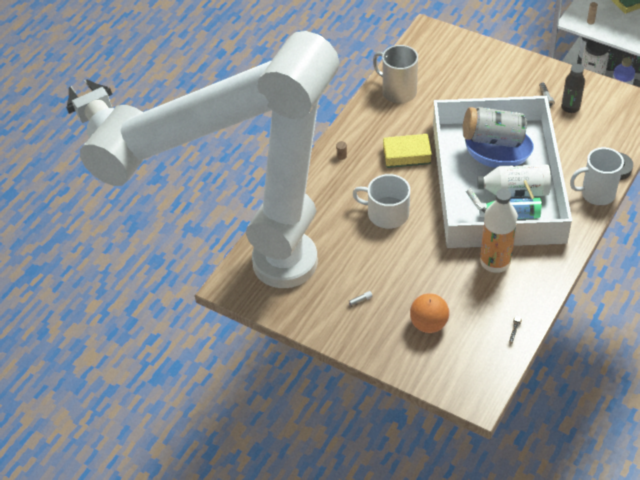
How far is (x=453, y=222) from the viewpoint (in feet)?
8.531

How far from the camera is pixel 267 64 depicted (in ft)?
6.859

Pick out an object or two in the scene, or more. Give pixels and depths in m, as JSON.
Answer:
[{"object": "bottle", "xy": [517, 179], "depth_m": 2.591}, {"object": "sponge", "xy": [407, 150], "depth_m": 2.702}]

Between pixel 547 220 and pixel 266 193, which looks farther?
pixel 547 220

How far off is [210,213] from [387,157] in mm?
1135

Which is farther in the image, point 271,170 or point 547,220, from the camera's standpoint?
point 547,220

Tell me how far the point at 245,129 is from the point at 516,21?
1078 millimetres

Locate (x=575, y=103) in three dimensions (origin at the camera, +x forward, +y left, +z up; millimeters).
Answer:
(2783, -600, 320)

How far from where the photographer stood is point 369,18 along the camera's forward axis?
4275 mm

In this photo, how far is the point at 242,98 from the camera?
2.099 meters

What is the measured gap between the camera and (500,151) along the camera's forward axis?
271.9 cm

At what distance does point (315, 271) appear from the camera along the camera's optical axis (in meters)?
2.531

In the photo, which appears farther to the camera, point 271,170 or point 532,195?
point 532,195

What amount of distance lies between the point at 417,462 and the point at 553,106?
0.998 meters

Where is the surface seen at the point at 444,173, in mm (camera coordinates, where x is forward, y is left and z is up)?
(2597, -273, 146)

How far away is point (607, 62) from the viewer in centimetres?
401.0

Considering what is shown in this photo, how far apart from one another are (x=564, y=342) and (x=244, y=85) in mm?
1600

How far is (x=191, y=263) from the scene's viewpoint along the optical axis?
358.0cm
